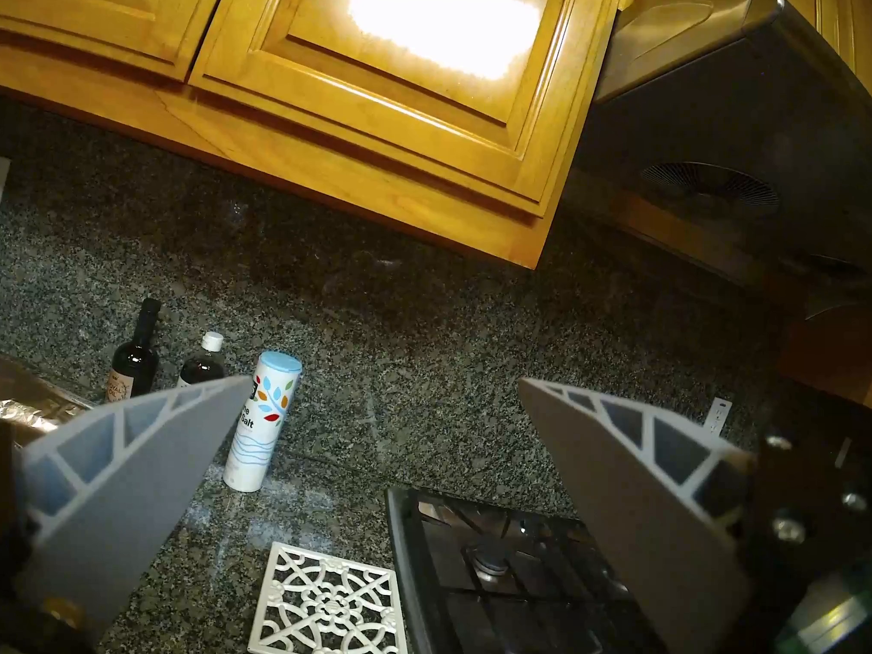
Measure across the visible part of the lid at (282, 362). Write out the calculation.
Physical span ≈ 6.5 cm
Opposite edges: (261, 354), (301, 370)
Span in pixels = √((301 - 261)² + (370 - 354)²) = 43 px
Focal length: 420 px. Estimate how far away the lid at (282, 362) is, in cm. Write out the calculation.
Distance from the camera = focal length × physical span / span in pixels = 420 × 6.5 / 43 = 63.5 cm
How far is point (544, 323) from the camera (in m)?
0.805
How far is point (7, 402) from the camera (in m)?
0.546
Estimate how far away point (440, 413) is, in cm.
79.7
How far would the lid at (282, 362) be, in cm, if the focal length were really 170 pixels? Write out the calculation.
Distance from the camera = focal length × physical span / span in pixels = 170 × 6.5 / 43 = 25.7 cm
